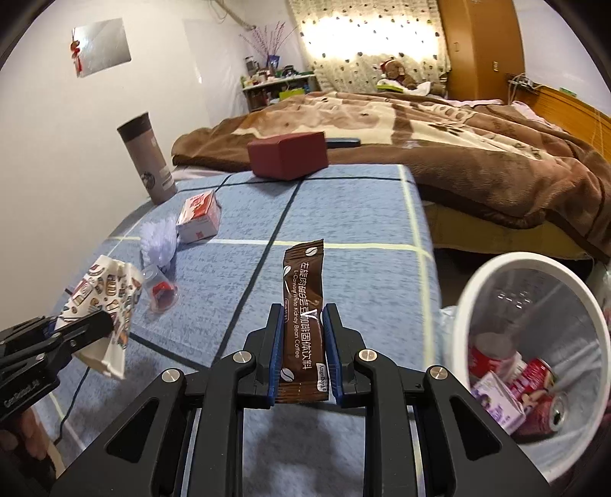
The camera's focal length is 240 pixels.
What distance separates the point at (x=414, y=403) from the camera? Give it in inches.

about 2.5 in

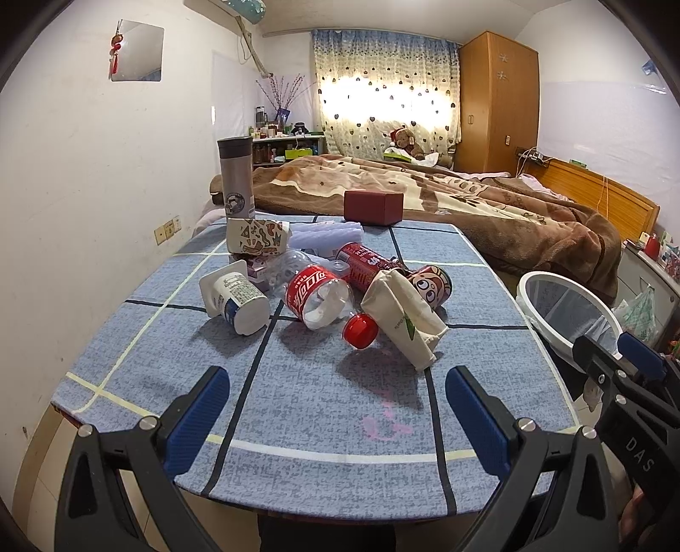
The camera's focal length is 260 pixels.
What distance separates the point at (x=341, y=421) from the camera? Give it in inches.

about 7.3 in

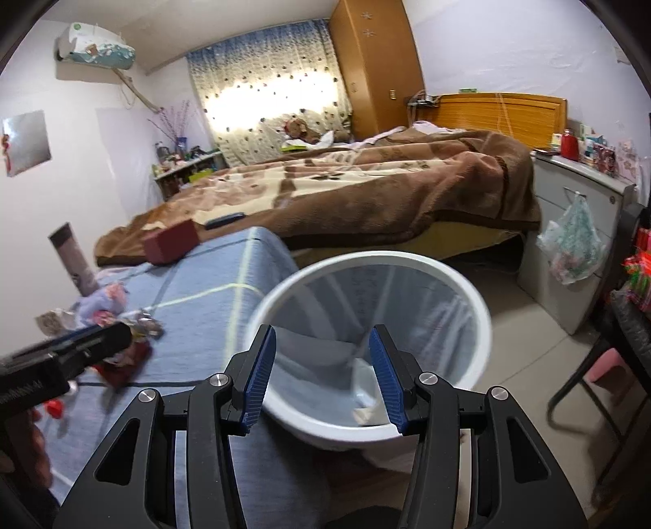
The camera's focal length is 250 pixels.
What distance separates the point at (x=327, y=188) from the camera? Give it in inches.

about 33.3 in

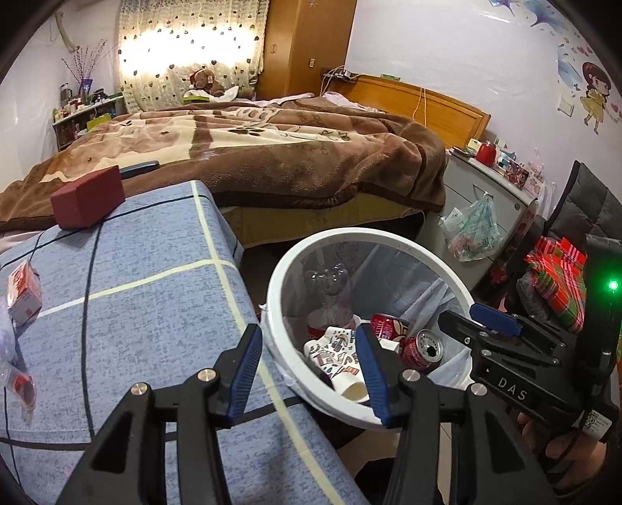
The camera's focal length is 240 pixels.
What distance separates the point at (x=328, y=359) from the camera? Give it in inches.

about 8.6 in

